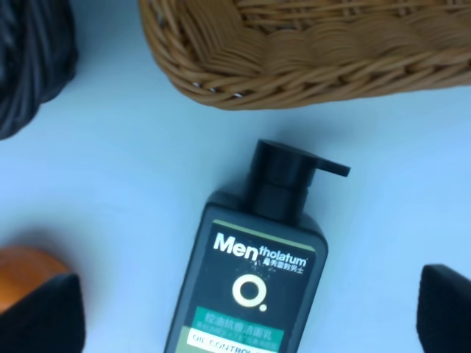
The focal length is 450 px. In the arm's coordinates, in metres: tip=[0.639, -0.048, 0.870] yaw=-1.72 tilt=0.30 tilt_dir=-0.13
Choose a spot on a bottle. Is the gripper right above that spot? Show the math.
Bottle: pixel (254, 287)
Spot straight below the gripper: (237, 222)
Error right in the image ≈ 0.008 m
Error up in the image ≈ -0.031 m
Image right, in the arm's axes = (cos(yaw), sin(yaw)) = (cos(-1.72), sin(-1.72)) = (-0.149, -0.989)
Image up, in the arm's axes = (-sin(yaw), cos(yaw)) = (0.989, -0.149)
Move = error right * image right + error up * image up = 0.008 * (-0.149, -0.989) + (-0.031) * (0.989, -0.149) = (-0.032, -0.003) m
Target = tip + move = (0.639, -0.048) + (-0.032, -0.003) = (0.607, -0.051) m
Length of the move = sqrt((-0.032)^2 + (-0.003)^2) = 0.032 m
Lined up (within 0.02 m)? 0.032 >= 0.02, so no
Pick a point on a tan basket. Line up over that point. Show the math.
Tan basket: pixel (309, 51)
Spot straight below the gripper: (237, 222)
Error right in the image ≈ 0.030 m
Error up in the image ≈ 0.077 m
Image right, in the arm's axes = (cos(yaw), sin(yaw)) = (cos(-1.72), sin(-1.72)) = (-0.149, -0.989)
Image up, in the arm's axes = (-sin(yaw), cos(yaw)) = (0.989, -0.149)
Move = error right * image right + error up * image up = 0.030 * (-0.149, -0.989) + 0.077 * (0.989, -0.149) = (0.072, -0.041) m
Target = tip + move = (0.639, -0.048) + (0.072, -0.041) = (0.711, -0.089) m
Length of the move = sqrt(0.072^2 + (-0.041)^2) = 0.083 m
Already lined up (within 0.02 m)? 0.083 >= 0.02, so no
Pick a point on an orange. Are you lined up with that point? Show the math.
Orange: pixel (22, 276)
Spot straight below the gripper: (237, 222)
Error right in the image ≈ -0.104 m
Error up in the image ≈ -0.029 m
Image right, in the arm's axes = (cos(yaw), sin(yaw)) = (cos(-1.72), sin(-1.72)) = (-0.149, -0.989)
Image up, in the arm's axes = (-sin(yaw), cos(yaw)) = (0.989, -0.149)
Move = error right * image right + error up * image up = -0.104 * (-0.149, -0.989) + (-0.029) * (0.989, -0.149) = (-0.013, 0.107) m
Target = tip + move = (0.639, -0.048) + (-0.013, 0.107) = (0.626, 0.059) m
Length of the move = sqrt((-0.013)^2 + 0.107^2) = 0.108 m
Lined up (within 0.02 m)? 0.108 >= 0.02, so no
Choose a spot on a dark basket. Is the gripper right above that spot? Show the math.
Dark basket: pixel (29, 66)
Spot straight below the gripper: (237, 222)
Error right in the image ≈ -0.066 m
Error up in the image ≈ 0.062 m
Image right, in the arm's axes = (cos(yaw), sin(yaw)) = (cos(-1.72), sin(-1.72)) = (-0.149, -0.989)
Image up, in the arm's axes = (-sin(yaw), cos(yaw)) = (0.989, -0.149)
Move = error right * image right + error up * image up = -0.066 * (-0.149, -0.989) + 0.062 * (0.989, -0.149) = (0.071, 0.056) m
Target = tip + move = (0.639, -0.048) + (0.071, 0.056) = (0.710, 0.008) m
Length of the move = sqrt(0.071^2 + 0.056^2) = 0.090 m
Lined up (within 0.02 m)? 0.090 >= 0.02, so no
